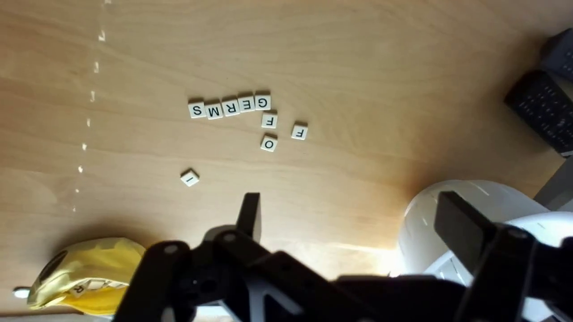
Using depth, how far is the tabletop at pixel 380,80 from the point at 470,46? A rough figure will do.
112 millimetres

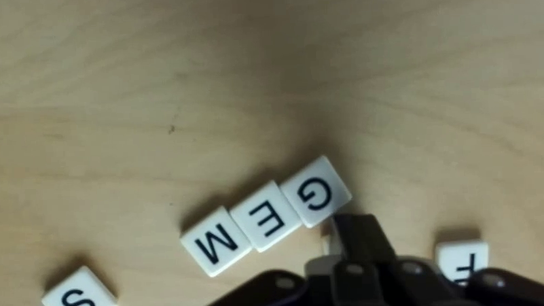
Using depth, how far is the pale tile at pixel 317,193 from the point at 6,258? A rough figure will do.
107 millimetres

